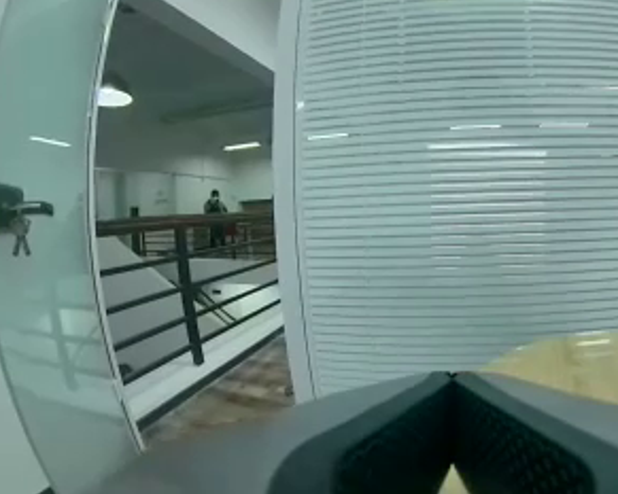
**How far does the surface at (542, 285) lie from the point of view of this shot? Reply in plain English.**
Looks like 565mm.

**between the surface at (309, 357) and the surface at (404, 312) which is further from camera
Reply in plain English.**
My answer is the surface at (309, 357).

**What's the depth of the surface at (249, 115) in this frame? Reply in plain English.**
Looks like 3881mm.

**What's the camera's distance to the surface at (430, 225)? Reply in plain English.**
Maybe 650mm.

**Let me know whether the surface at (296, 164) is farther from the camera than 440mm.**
Yes

